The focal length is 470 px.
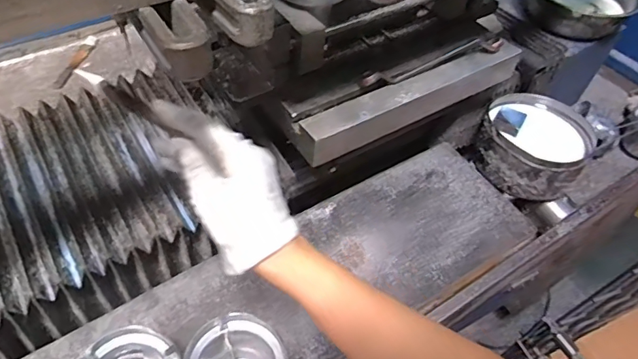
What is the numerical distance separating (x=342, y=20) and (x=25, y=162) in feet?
1.378

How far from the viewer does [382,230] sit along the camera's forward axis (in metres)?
0.638

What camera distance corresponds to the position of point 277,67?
0.517 meters

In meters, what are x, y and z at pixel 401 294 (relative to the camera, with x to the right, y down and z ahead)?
(0.096, 0.136, 0.581)

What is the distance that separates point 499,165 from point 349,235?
0.841 feet

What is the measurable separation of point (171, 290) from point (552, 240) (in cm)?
54.3

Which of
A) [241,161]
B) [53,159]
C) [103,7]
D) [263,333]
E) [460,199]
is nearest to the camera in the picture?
[103,7]

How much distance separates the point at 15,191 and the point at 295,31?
1.223ft

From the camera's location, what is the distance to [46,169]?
21.94 inches

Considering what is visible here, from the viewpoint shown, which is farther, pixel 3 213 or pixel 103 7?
pixel 3 213

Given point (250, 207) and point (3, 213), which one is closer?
point (250, 207)

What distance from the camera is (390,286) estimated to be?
0.584m

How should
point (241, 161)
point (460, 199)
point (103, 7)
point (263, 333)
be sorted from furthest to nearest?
point (460, 199) → point (263, 333) → point (241, 161) → point (103, 7)

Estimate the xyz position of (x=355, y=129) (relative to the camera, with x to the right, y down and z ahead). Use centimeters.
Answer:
(4.0, -5.8, 53.1)

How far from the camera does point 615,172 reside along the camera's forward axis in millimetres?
885

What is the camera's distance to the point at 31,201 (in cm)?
52.8

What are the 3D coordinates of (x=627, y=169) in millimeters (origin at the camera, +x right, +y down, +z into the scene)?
(561, -21, 897)

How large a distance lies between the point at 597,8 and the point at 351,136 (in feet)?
1.997

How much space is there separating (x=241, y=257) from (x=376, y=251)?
0.304 m

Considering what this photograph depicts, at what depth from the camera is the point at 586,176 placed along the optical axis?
0.867 m

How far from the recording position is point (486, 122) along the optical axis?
2.382 feet

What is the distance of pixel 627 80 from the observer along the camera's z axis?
1036 millimetres
